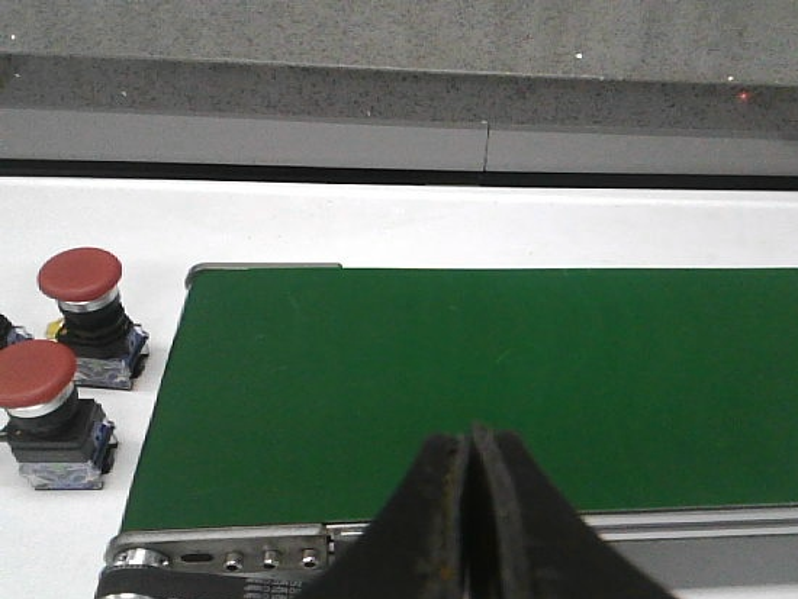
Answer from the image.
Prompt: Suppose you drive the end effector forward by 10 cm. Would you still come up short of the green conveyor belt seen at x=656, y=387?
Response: yes

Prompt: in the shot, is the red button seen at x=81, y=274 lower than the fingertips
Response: No.

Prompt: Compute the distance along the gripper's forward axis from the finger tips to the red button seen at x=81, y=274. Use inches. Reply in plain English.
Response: The fingertips would draw level with the red button seen at x=81, y=274 after a forward move of 9.8 in.

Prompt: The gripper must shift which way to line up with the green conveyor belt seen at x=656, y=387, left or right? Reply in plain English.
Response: Relative to the gripper, the green conveyor belt seen at x=656, y=387 is on the right.

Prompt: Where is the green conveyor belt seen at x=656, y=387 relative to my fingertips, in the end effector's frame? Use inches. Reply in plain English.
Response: Measured from the fingertips in the end effector's frame, the green conveyor belt seen at x=656, y=387 lies 3.7 in to the right, 3.1 in down and 8.3 in forward.

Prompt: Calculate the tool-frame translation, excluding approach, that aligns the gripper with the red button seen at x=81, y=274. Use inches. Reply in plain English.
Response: The alignment correction needed for the red button seen at x=81, y=274 in the end effector's frame is 7.4 in to the left and 1.3 in down.

